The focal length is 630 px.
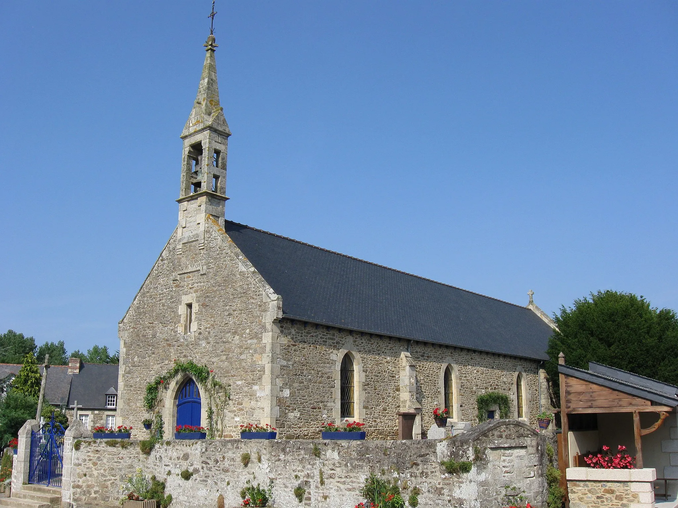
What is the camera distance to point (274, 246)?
21.8 m

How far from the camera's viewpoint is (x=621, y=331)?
2559cm

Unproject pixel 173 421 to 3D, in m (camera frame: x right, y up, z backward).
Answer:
(-5.15, -5.23, -19.58)

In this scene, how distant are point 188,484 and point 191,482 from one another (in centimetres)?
14

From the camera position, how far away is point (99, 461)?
689 inches

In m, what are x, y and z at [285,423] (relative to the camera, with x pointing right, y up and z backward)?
(-1.46, -4.61, -16.98)

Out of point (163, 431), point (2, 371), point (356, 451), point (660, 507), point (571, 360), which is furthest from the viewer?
point (2, 371)

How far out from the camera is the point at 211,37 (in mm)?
22484

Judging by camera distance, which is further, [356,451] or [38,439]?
[38,439]

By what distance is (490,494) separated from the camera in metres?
11.0

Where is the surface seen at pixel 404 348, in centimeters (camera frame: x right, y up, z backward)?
(225, -322, -2142)

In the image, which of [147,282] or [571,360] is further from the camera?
[571,360]

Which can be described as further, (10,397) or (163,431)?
(10,397)

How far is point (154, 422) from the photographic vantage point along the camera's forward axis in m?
19.9

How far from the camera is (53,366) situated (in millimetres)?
49344

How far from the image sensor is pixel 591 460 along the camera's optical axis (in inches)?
534

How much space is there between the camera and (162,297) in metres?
21.2

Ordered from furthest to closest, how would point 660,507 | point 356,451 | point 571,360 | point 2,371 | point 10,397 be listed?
point 2,371 > point 10,397 > point 571,360 > point 660,507 > point 356,451

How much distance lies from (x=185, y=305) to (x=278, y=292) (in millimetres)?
3660

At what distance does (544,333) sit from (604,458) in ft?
70.5

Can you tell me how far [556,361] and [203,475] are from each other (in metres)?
18.7

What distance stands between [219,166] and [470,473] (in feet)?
44.5

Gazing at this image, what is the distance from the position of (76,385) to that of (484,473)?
134 feet
